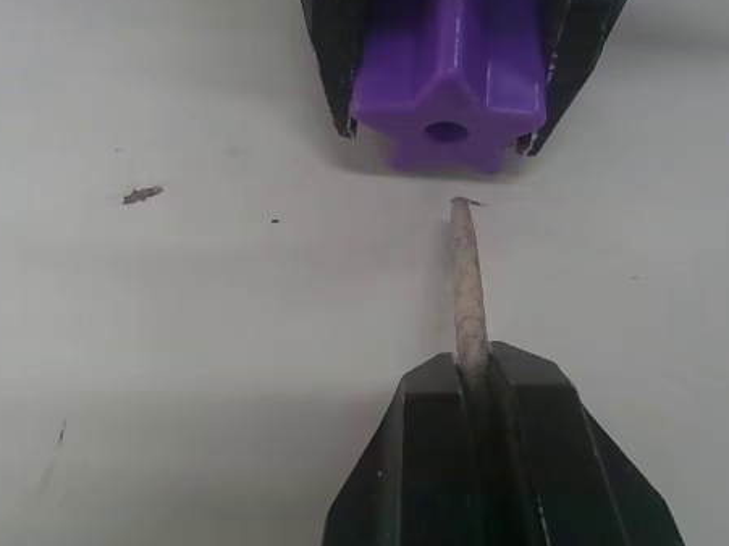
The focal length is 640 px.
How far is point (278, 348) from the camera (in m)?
0.110
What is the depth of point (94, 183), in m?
0.121
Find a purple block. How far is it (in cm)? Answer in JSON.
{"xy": [450, 79], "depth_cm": 9.8}
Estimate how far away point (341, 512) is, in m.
0.068
